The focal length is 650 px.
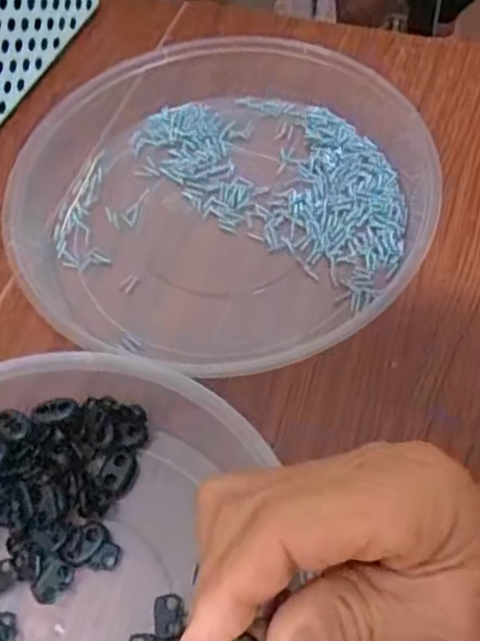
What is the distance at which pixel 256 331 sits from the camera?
13.82 inches

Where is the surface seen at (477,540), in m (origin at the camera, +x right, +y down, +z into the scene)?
(0.064, 0.059, 0.168)

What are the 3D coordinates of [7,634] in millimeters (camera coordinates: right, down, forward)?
(-100, 135, 279)

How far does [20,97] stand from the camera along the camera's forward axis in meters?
0.459

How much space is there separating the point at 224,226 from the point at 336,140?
92 millimetres

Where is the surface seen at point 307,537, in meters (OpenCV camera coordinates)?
(0.018, 0.057, 0.165)

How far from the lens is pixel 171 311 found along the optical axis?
0.364 metres

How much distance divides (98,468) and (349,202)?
0.206 m

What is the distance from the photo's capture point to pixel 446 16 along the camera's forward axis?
107.3cm

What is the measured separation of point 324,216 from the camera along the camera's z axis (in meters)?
0.379

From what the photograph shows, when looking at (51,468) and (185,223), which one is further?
(185,223)

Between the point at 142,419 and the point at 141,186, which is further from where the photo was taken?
the point at 141,186

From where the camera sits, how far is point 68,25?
48.3 cm

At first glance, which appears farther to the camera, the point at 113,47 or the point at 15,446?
the point at 113,47

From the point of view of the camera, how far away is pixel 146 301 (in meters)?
0.369

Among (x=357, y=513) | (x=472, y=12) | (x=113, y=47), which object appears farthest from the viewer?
(x=472, y=12)

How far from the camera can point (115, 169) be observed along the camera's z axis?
0.424m

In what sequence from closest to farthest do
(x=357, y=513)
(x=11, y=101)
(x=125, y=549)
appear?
(x=357, y=513) → (x=125, y=549) → (x=11, y=101)

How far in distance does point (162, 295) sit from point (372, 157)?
0.155m

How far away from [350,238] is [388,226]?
0.077ft

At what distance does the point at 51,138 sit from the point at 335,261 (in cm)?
18.7

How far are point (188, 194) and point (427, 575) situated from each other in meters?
0.286

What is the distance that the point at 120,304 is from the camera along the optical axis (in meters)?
0.368
